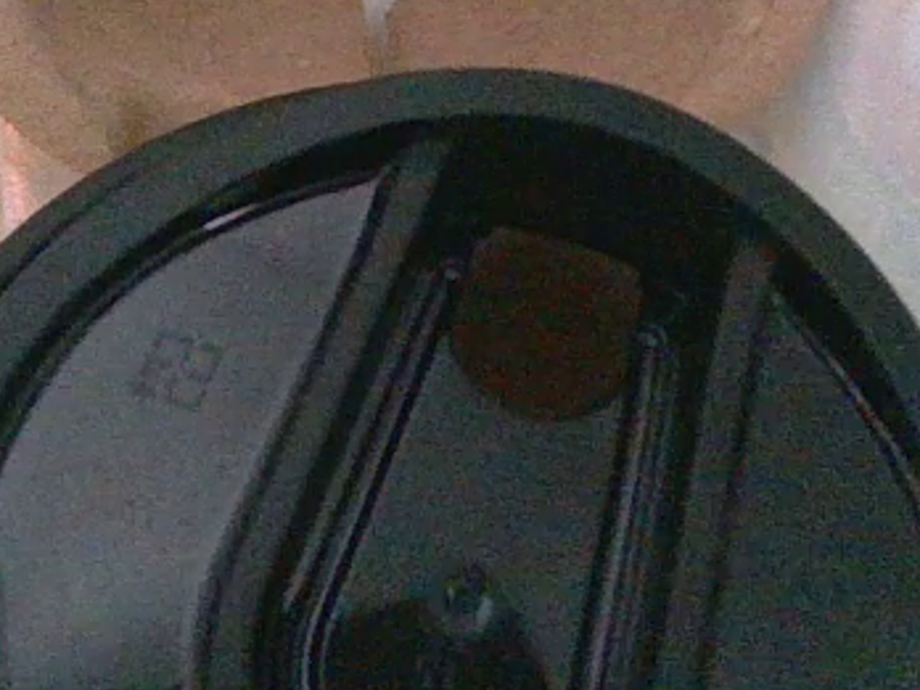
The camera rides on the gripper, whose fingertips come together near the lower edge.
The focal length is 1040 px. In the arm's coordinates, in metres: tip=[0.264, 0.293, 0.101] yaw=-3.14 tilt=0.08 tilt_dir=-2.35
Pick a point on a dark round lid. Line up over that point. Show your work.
Dark round lid: pixel (429, 495)
Where the gripper would land: (393, 293)
Error right in the image ≈ 0.000 m
Error up in the image ≈ 0.022 m (measured parallel to the ground, though from here the point appears below the landing spot)
Image right, in the arm's axes = (cos(yaw), sin(yaw)) = (cos(-3.14), sin(-3.14)) = (-1.000, -0.002)
Image up, in the arm's axes = (-sin(yaw), cos(yaw)) = (0.002, -1.000)
Move = error right · image right + error up · image up = 0.000 · (-1.000, -0.002) + 0.022 · (0.002, -1.000) = (0.000, -0.022) m
New position = tip + move = (0.264, 0.293) + (0.000, -0.022) = (0.264, 0.271) m
Length of the move = √(0.000² + (-0.022)²) = 0.022 m
Lined up before the move (within 0.02 m)? 0.022 ≥ 0.02, so no
